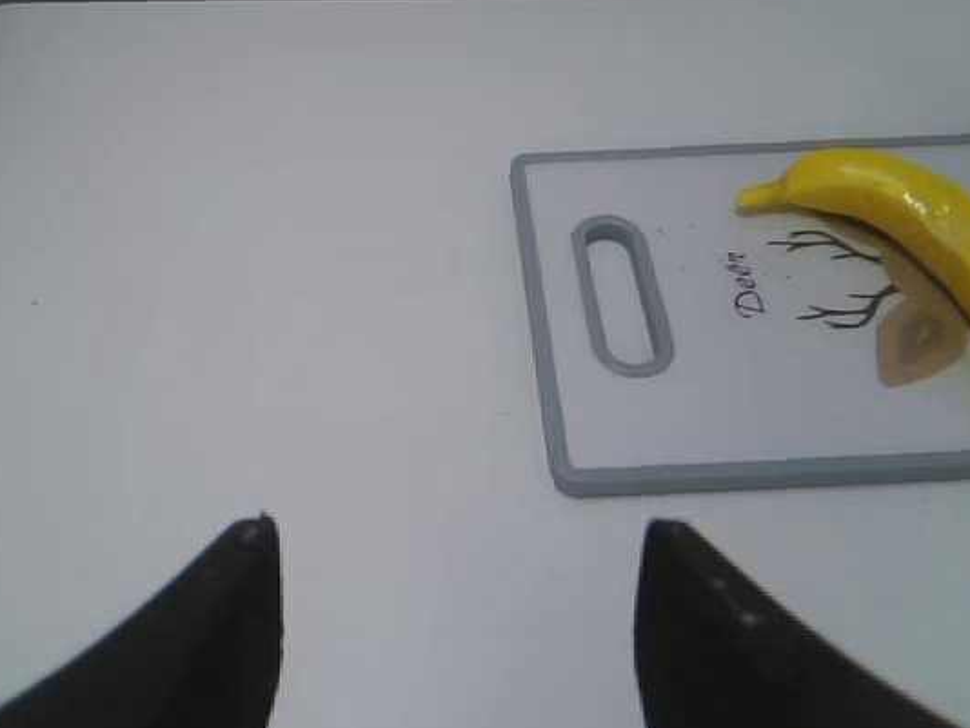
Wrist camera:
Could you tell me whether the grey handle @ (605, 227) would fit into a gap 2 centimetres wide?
no
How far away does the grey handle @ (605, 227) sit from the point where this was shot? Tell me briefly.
It's roughly 49.0 centimetres from the lens.
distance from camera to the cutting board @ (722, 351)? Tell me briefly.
Roughly 43.3 centimetres.
